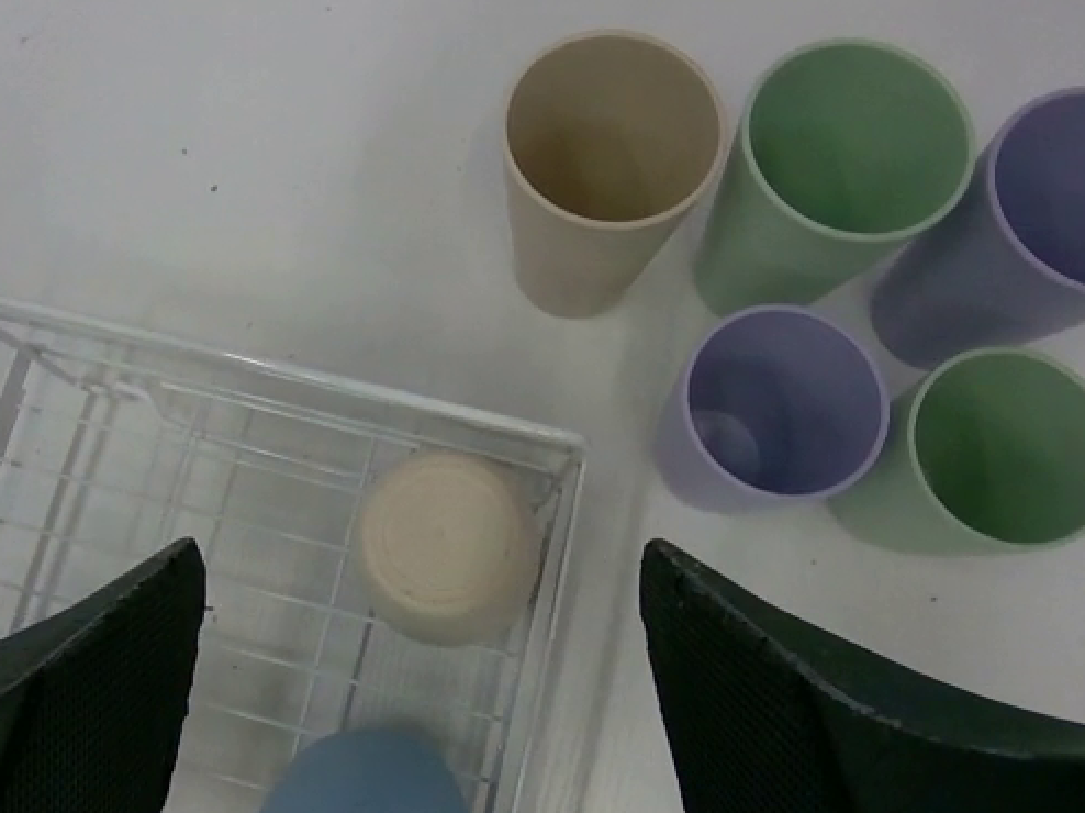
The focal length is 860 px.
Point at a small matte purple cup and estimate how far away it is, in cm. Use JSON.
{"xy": [776, 414], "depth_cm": 40.0}
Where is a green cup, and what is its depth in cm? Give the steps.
Position in the image: (1000, 458)
Endpoints: (976, 350), (976, 552)
Apparent size = 552 − 350 = 202 px
Real size ≈ 7.9 cm
Depth = focal length × real size / apparent size = 860 × 7.9 / 202 = 33.6 cm
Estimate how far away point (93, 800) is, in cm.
10.0
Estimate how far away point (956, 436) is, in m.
0.389
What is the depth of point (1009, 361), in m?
0.330
